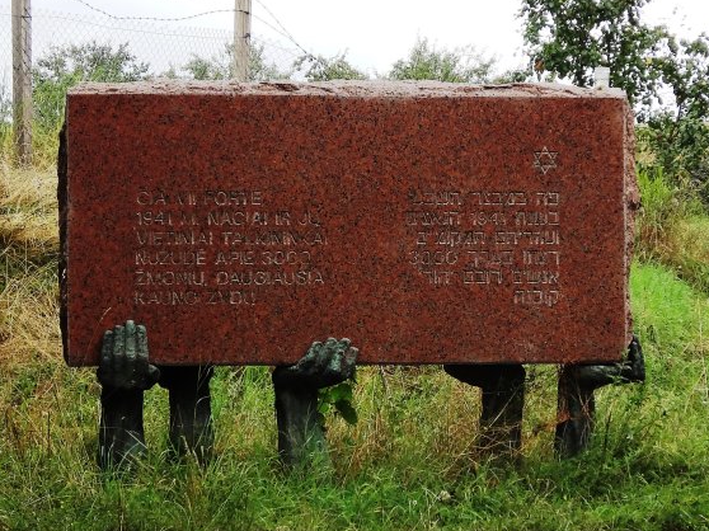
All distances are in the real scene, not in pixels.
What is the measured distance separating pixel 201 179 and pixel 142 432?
113 centimetres

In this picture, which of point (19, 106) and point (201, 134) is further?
point (19, 106)

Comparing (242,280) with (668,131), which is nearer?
(242,280)

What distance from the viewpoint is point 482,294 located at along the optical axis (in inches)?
218

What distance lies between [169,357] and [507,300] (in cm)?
145

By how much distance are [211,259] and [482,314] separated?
117 cm

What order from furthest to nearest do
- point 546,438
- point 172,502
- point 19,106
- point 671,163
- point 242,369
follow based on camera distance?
point 671,163, point 19,106, point 242,369, point 546,438, point 172,502

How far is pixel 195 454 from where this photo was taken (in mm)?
5569

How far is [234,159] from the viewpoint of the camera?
552 cm

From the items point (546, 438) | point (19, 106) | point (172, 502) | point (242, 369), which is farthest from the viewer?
point (19, 106)

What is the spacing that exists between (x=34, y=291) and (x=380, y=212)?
14.3ft

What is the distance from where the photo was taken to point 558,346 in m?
5.54

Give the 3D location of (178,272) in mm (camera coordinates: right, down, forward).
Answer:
(-737, 29, 5554)

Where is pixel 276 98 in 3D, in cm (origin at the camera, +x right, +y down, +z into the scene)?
(-33, -70, 550)

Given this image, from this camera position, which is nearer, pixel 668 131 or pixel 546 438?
pixel 546 438

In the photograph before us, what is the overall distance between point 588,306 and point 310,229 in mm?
1231

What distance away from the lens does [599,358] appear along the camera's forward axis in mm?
5550

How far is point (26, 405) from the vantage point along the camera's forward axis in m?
6.75

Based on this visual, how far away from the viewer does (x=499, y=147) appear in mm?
5496

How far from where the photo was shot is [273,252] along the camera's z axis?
218 inches

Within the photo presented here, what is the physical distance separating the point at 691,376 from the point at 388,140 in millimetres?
3700

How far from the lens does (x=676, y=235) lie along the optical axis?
12.2 metres

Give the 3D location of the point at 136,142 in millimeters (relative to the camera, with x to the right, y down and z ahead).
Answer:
(-907, -513, 5528)
